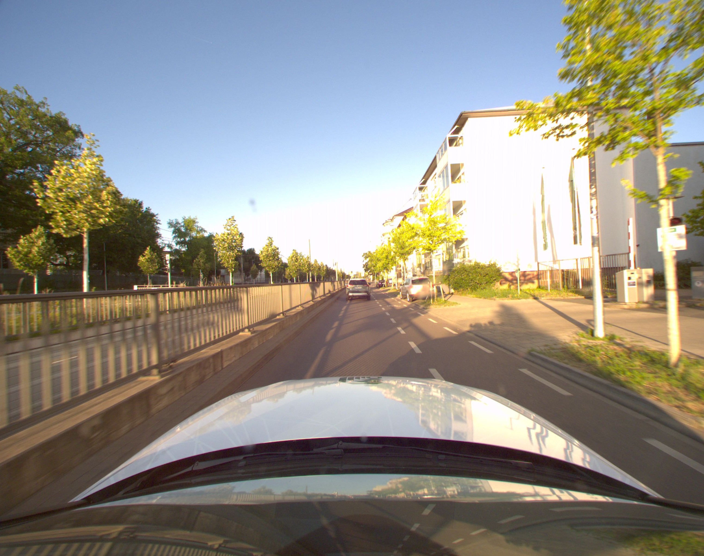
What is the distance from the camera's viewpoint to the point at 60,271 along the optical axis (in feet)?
136

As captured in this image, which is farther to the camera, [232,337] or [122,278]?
[122,278]

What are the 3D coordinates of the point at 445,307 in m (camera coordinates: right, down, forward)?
(4.36, 1.51, 12.91)

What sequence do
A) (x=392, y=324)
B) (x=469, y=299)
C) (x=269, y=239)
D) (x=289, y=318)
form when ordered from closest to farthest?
(x=289, y=318) < (x=392, y=324) < (x=469, y=299) < (x=269, y=239)

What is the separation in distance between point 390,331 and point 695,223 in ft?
73.7

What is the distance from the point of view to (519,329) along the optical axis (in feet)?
23.2

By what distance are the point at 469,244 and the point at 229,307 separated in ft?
65.7

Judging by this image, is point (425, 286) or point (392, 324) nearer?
point (392, 324)

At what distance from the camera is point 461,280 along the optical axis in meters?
19.2

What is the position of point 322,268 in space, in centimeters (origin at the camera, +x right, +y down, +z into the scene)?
(-905, -201, 6868)

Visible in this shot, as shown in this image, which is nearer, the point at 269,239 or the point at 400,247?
the point at 400,247

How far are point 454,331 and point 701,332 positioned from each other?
4864 mm

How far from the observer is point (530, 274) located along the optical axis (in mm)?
20167

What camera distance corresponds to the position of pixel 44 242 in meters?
19.3

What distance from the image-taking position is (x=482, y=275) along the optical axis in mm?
17560

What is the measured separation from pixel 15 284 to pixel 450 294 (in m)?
46.8

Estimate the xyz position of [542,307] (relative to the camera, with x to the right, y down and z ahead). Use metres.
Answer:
(7.18, 1.20, 10.21)

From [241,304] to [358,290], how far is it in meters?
13.7

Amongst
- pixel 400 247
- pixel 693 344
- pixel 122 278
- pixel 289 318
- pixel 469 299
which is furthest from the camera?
pixel 122 278

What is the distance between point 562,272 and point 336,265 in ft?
65.4

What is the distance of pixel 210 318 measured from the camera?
420cm

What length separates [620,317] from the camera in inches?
299

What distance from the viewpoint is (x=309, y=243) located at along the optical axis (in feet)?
174
